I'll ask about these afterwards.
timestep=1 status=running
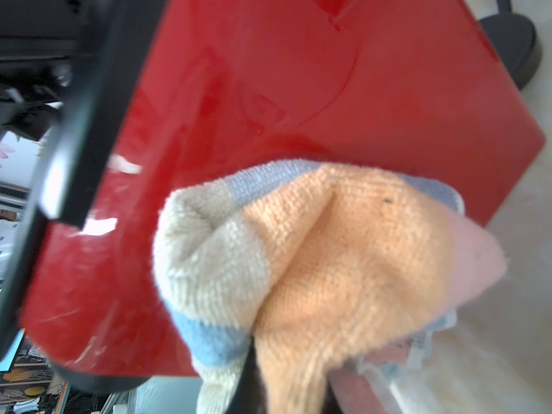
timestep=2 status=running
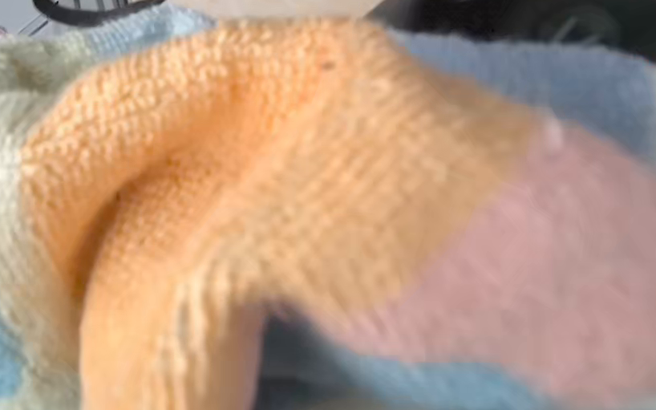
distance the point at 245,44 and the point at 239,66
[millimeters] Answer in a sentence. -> Measured point to point, the point at 245,44 and the point at 239,66 are 3 millimetres apart.
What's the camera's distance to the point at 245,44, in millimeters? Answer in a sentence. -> In this image, the depth of the point at 245,44 is roughly 65 millimetres.
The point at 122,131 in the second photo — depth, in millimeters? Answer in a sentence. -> The point at 122,131 in the second photo is at a depth of 62 millimetres.
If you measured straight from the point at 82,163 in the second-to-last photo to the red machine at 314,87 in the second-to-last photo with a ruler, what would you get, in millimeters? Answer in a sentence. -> The distance of the point at 82,163 in the second-to-last photo from the red machine at 314,87 in the second-to-last photo is about 75 millimetres.
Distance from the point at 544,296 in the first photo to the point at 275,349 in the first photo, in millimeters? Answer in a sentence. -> The 3D distance between the point at 275,349 in the first photo and the point at 544,296 in the first photo comes to 141 millimetres.
